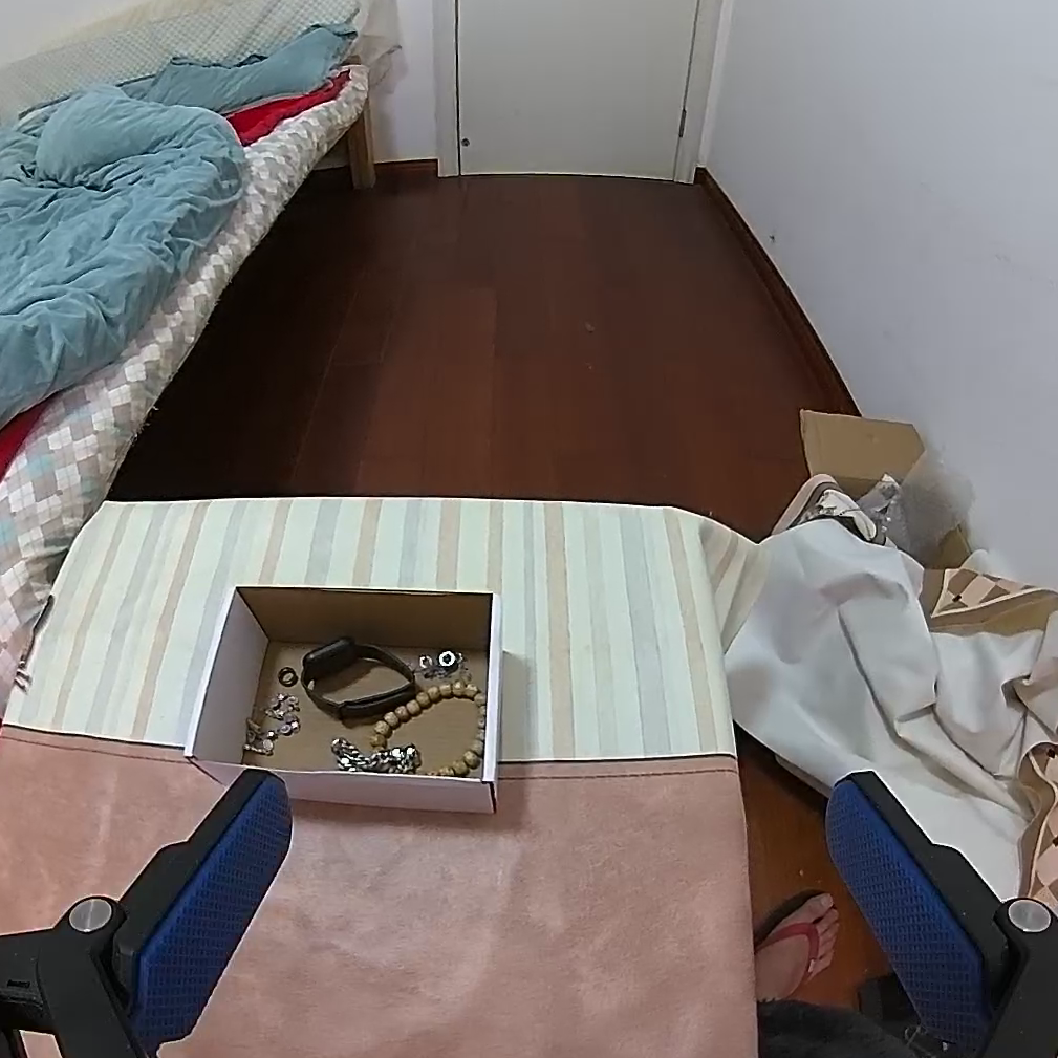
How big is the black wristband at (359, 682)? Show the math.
Actual size: about 5.6 cm
Endpoints: (340, 639), (375, 716)
Size in pixels = sqrt((375 - 340)^2 + (716 - 639)^2) = 85 px
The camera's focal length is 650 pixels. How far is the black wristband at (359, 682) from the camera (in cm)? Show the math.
Depth = focal length * actual size / size in pixels = 650 * 5.6 / 85 = 42.8 cm
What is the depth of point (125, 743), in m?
0.389
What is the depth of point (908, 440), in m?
0.939
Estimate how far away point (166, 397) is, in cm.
123.5
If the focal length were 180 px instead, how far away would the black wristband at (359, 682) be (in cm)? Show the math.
Depth = focal length * actual size / size in pixels = 180 * 5.6 / 85 = 11.9 cm
